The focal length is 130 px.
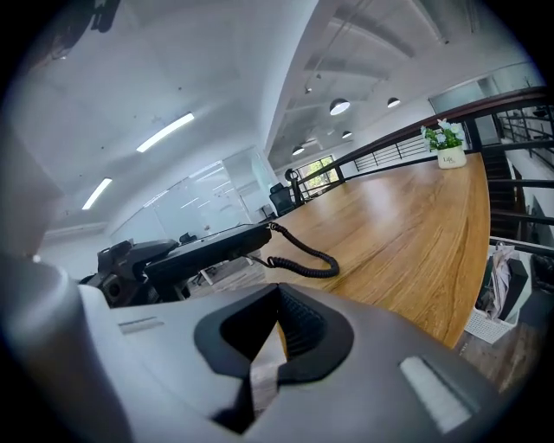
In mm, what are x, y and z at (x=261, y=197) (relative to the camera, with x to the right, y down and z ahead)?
(-494, -620, 3591)

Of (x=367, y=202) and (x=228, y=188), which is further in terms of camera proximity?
(x=228, y=188)

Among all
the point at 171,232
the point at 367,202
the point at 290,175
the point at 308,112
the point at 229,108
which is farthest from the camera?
the point at 308,112

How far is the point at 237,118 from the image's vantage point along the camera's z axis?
2775mm

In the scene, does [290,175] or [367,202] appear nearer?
[367,202]

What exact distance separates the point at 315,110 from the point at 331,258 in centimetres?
563.3

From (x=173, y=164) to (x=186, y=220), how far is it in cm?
144.7

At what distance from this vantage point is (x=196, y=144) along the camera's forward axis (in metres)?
2.659

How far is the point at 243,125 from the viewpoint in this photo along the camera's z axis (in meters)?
2.865

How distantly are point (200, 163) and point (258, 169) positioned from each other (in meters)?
1.483

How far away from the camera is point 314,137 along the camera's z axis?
16.432 feet

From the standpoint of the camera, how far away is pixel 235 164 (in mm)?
3127

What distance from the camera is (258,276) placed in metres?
1.862

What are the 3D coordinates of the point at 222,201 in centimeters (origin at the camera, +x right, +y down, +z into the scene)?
(-140.4, -46.6, 307.9)

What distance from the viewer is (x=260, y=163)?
3.281 metres

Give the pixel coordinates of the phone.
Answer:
(203,246)

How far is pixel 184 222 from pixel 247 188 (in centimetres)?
184.8

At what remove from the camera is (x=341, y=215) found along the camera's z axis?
465 mm
